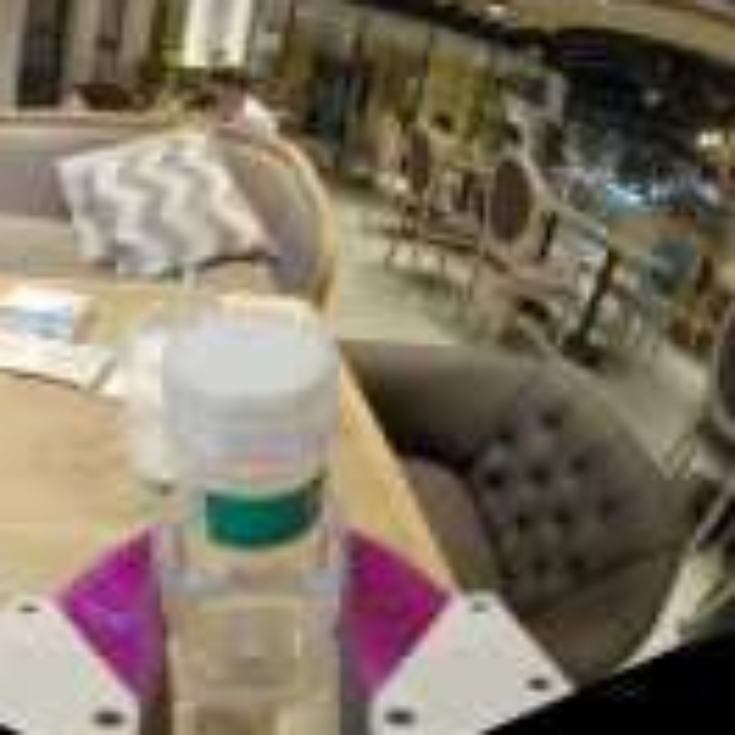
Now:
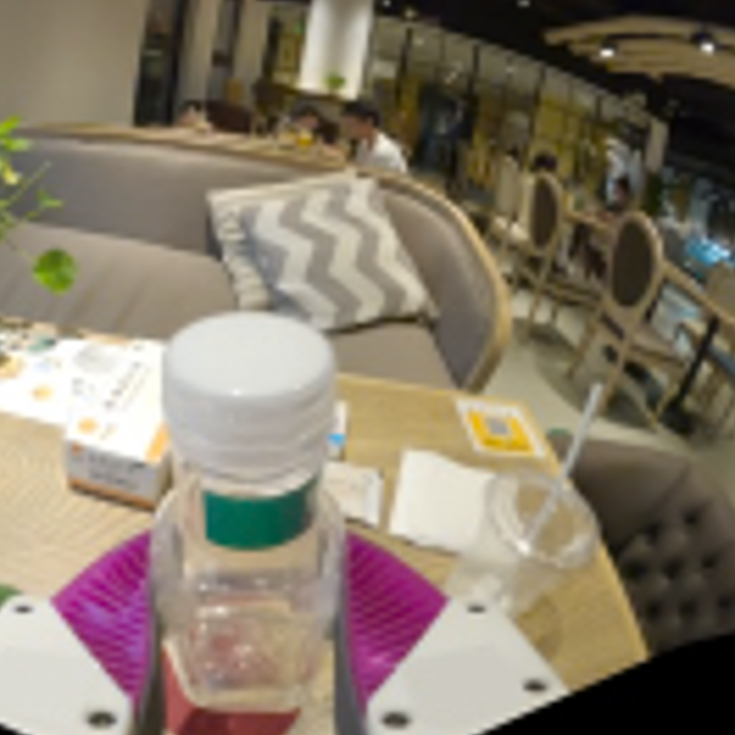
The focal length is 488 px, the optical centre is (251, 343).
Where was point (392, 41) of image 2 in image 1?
[277, 13]
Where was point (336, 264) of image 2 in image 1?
[168, 210]
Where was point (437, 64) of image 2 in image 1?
[323, 32]
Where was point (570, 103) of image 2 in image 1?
[462, 61]
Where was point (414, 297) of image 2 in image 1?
[248, 236]
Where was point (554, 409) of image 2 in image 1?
hidden
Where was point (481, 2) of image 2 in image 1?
out of view
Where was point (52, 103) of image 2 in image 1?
out of view
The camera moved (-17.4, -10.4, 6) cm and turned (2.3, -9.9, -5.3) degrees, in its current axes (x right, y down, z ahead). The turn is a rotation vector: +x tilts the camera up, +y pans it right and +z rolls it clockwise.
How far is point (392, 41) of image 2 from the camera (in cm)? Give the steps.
Same point in image 1: (277, 13)
Lens distortion: too large to triangulate
Depth ~ 508.5 cm
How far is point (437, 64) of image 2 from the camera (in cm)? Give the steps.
Same point in image 1: (323, 32)
Lens distortion: too large to triangulate
Depth ~ 509.6 cm
